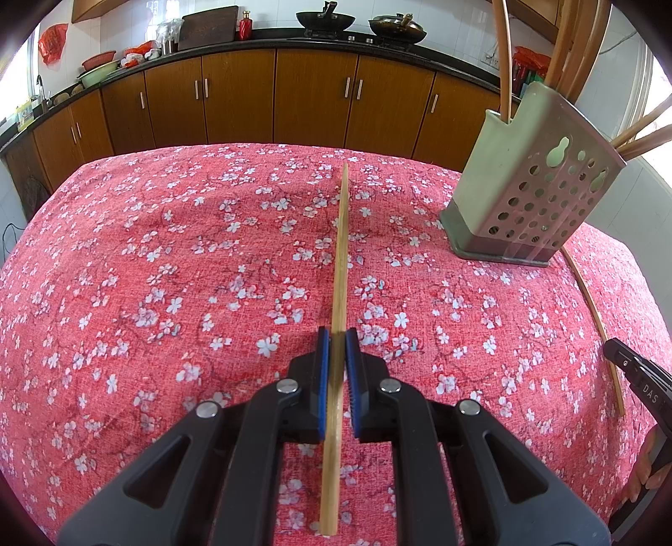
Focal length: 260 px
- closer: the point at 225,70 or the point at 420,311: the point at 420,311
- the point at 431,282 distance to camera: 6.4 in
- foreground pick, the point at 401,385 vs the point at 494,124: the point at 401,385
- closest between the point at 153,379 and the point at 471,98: the point at 153,379
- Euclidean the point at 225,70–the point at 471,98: 49.1 in
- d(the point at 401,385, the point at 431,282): 4.0 in
